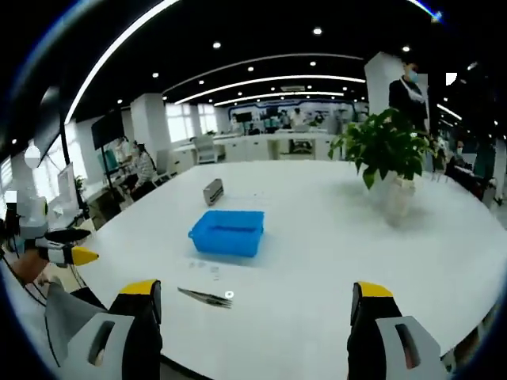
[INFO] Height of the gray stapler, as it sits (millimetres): 44
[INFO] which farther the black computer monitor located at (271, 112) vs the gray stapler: black computer monitor
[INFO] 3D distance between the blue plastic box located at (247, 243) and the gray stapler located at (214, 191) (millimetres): 297
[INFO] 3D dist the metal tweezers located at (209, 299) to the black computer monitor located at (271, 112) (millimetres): 5268
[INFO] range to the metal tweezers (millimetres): 249
